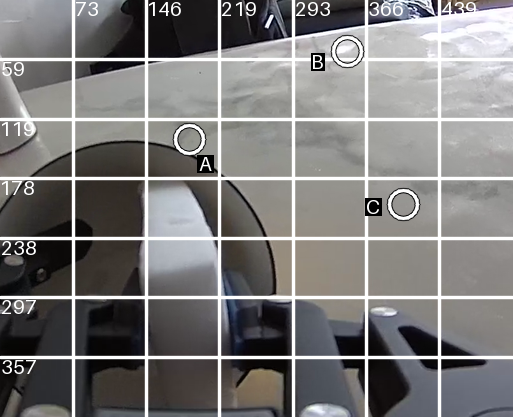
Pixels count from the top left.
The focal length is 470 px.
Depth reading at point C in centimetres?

About 26.7 cm

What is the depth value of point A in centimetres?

About 41.5 cm

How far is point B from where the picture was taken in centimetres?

About 47.6 cm

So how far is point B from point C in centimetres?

About 26.4 cm

